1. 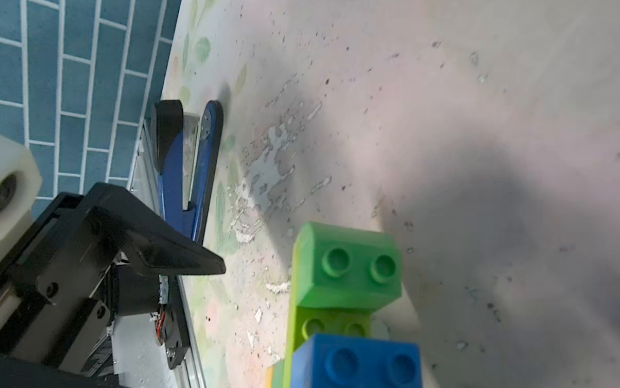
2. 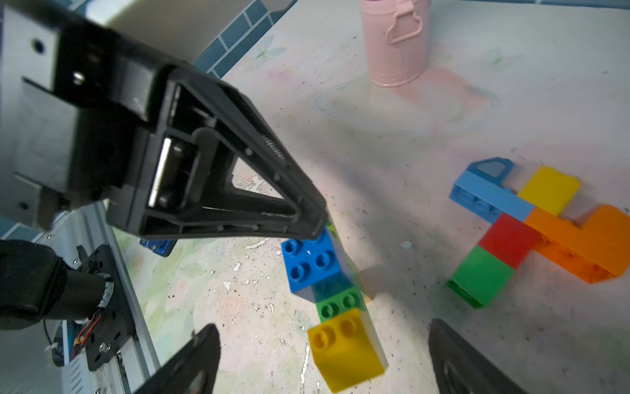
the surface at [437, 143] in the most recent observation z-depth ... 0.293 m.
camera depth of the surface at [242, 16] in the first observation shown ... 0.339 m.
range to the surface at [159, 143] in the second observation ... 0.079 m.
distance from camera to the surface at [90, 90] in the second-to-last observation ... 0.580 m.
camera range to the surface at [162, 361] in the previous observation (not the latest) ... 0.475 m.
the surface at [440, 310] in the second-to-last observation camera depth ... 0.153 m.
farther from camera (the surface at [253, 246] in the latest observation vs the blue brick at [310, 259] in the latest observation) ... The surface at [253, 246] in the latest observation.
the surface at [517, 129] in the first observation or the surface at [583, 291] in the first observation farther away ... The surface at [517, 129] in the first observation.
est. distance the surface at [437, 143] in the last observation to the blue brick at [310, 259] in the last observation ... 0.256 m.
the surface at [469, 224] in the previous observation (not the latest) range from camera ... 0.147 m.
